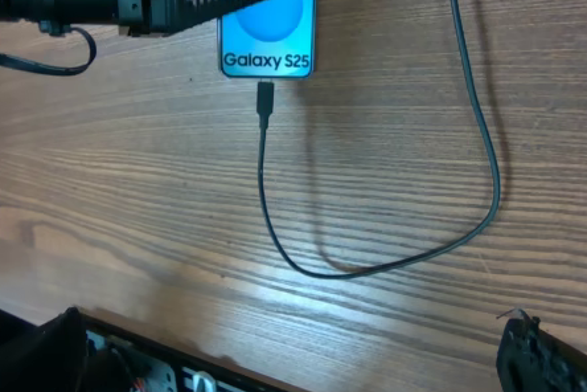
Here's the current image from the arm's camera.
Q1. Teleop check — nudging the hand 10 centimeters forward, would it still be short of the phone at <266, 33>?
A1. Yes.

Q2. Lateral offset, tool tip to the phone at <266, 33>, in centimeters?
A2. 2.1 centimeters left.

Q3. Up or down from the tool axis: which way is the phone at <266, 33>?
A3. Up.

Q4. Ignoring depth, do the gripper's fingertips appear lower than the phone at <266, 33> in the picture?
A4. Yes.

